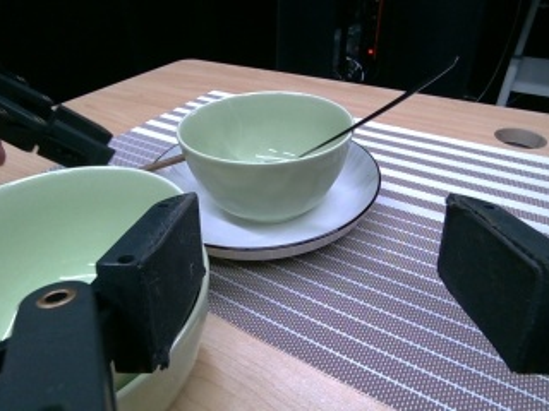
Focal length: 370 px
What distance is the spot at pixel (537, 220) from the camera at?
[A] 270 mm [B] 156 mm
[A]

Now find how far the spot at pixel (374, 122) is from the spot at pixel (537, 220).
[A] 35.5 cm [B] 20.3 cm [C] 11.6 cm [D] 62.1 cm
[B]

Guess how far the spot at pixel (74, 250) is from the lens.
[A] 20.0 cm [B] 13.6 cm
[A]

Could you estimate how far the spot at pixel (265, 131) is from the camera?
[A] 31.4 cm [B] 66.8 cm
[A]

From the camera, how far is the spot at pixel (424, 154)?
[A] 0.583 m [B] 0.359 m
[B]

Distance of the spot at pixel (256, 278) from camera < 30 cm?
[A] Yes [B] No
[A]

